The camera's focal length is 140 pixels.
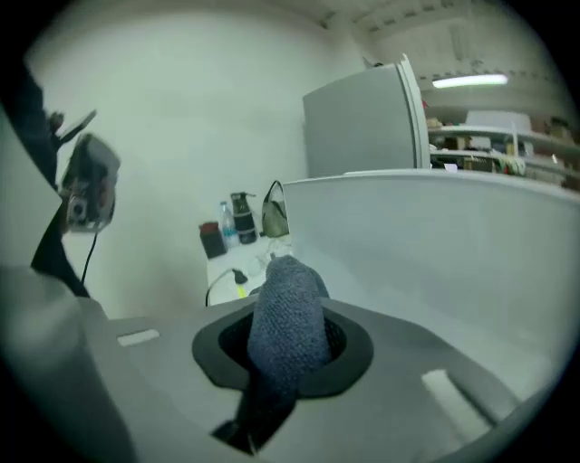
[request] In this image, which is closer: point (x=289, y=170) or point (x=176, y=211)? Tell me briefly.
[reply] Of point (x=289, y=170) and point (x=176, y=211), the camera is closer to point (x=176, y=211).
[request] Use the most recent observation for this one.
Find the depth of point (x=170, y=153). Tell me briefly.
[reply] The z-distance from the camera to point (x=170, y=153) is 45.5 centimeters.
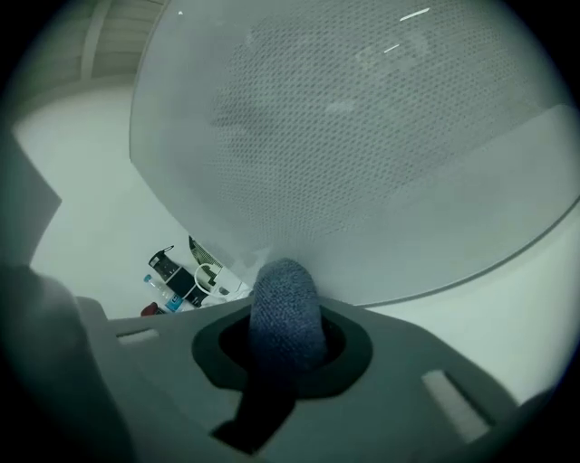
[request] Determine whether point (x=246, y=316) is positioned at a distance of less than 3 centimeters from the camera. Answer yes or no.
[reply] no
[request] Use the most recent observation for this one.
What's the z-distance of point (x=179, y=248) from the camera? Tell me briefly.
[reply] The camera sees point (x=179, y=248) at a depth of 49.7 centimeters.
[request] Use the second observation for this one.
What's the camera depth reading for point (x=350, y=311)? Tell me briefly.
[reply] The distance from the camera to point (x=350, y=311) is 7.0 centimeters.
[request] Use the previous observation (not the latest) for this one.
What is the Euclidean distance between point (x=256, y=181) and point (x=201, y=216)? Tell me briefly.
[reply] As the crow flies, point (x=256, y=181) to point (x=201, y=216) is 32.3 centimeters.
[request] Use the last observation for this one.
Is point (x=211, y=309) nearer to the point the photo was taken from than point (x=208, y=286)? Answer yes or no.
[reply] yes
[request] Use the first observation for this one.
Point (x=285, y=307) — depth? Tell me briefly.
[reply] The distance from the camera to point (x=285, y=307) is 6.7 centimeters.
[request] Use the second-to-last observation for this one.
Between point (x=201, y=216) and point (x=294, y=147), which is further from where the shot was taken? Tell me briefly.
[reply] Depth comparison of point (x=294, y=147) and point (x=201, y=216): the farther is point (x=294, y=147).
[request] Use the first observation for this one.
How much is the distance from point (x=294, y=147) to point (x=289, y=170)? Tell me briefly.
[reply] Point (x=289, y=170) lies at a distance from point (x=294, y=147) of about 15.1 centimeters.
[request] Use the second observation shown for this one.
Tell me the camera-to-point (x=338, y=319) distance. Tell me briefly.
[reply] The camera is separated from point (x=338, y=319) by 6.3 centimeters.
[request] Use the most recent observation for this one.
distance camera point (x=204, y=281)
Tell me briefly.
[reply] Point (x=204, y=281) is at a depth of 51.2 centimeters.
